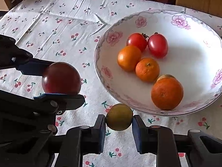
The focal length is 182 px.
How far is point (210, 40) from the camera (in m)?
0.240
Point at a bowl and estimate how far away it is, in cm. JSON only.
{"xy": [205, 26], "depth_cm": 24.8}
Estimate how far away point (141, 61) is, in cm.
22.5
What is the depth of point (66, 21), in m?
0.337
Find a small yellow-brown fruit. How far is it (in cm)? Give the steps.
Location: (119, 117)
Opposite edges: (113, 130), (125, 104)
Size in pixels = √((125 − 113)² + (130 − 104)²) = 29 px
True size ≈ 2.2 cm
Depth = focal length × true size ÷ size in pixels = 182 × 2.2 ÷ 29 = 13.8 cm
